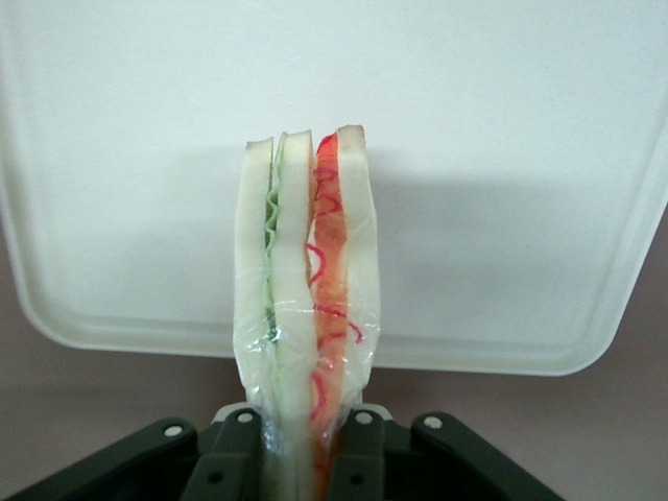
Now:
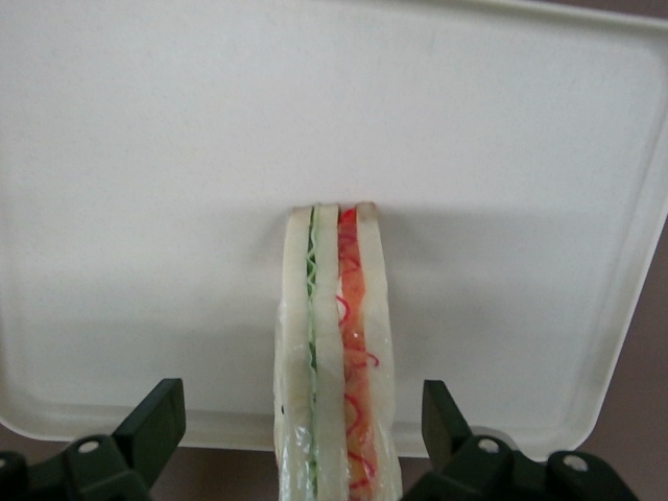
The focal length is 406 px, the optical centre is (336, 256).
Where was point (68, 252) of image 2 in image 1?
[96, 166]
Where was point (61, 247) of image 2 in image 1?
[89, 162]
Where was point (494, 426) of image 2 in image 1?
[510, 341]
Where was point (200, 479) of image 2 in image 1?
[229, 390]
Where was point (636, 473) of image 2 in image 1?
[649, 388]
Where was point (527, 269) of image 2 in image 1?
[548, 180]
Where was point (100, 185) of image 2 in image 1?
[124, 97]
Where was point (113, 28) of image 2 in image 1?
out of view
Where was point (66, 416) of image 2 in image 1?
[104, 328]
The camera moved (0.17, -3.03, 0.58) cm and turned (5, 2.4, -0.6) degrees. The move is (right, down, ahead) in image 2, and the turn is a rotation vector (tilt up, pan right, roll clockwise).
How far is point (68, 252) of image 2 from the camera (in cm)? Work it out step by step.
In image 1: (96, 166)
Lens distortion: small
Corrected for the turn = (96, 166) rotated by (-5, -2.4, 0.6) degrees = (77, 198)
Parallax in y = 198 - 252 = -54 px
Pixels from centre = 198 - 256 = -58 px
Depth = (focal length * move down - pixels from centre * move ahead) / parallax = (406 * (-3.03) - (-58) * 0.58) / (-54) = (-1230.18 - (-33.64)) / (-54) = -1196.54 / (-54) = 22.2 cm
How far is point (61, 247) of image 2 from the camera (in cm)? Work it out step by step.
In image 1: (89, 162)
Lens distortion: small
Corrected for the turn = (89, 162) rotated by (-5, -2.4, 0.6) degrees = (70, 194)
Parallax in y = 194 - 247 = -53 px
Pixels from centre = 194 - 256 = -62 px
Depth = (focal length * move down - pixels from centre * move ahead) / parallax = (406 * (-3.03) - (-62) * 0.58) / (-53) = (-1230.18 - (-35.96)) / (-53) = -1194.22 / (-53) = 22.5 cm
